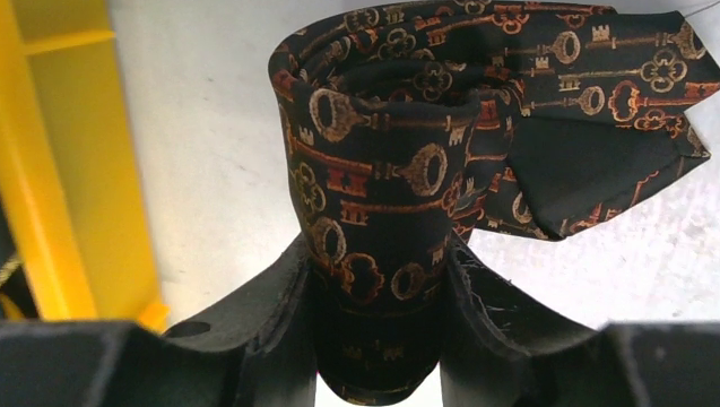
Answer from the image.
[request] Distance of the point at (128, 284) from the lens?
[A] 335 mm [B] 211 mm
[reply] B
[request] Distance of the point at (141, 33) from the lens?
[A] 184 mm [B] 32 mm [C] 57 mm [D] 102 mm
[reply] A
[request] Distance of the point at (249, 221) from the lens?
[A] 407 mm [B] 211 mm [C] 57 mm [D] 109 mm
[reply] B
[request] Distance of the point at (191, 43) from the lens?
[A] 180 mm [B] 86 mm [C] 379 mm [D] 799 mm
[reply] A
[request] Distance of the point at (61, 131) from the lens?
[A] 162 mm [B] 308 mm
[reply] A
